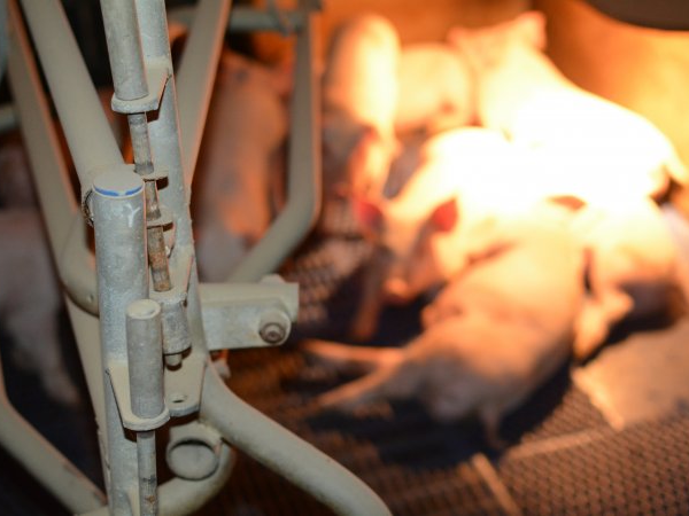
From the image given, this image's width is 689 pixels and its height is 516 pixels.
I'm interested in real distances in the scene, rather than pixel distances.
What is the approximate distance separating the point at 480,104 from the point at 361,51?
1.62ft

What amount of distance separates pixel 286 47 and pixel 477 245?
1.55m

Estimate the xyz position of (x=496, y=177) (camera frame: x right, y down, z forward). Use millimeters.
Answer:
(478, -254, 2792)

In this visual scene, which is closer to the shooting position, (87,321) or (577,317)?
(87,321)

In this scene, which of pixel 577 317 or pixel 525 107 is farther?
pixel 525 107

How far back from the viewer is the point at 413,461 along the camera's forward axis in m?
2.18

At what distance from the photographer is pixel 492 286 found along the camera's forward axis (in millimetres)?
2349

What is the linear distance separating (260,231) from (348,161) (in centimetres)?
55

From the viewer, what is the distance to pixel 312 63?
1805mm

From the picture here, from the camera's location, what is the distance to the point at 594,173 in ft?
9.07

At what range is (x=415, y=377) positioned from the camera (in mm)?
2254

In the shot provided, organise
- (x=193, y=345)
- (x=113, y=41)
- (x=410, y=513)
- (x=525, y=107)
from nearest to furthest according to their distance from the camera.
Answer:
(x=113, y=41)
(x=193, y=345)
(x=410, y=513)
(x=525, y=107)

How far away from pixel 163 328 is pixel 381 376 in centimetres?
148

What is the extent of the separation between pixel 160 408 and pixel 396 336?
1837 mm

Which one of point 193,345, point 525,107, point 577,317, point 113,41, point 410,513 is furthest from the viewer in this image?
point 525,107

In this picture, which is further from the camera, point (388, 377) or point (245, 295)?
point (388, 377)

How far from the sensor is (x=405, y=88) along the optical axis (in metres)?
3.41

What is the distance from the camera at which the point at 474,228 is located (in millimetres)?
2670

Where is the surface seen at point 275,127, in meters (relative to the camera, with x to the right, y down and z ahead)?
(-0.22, -0.41, 2.81)

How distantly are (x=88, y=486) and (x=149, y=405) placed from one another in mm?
458

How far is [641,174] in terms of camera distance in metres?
2.87

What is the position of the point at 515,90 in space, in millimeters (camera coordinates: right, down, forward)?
(621, -613, 3238)

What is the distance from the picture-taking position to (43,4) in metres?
1.10
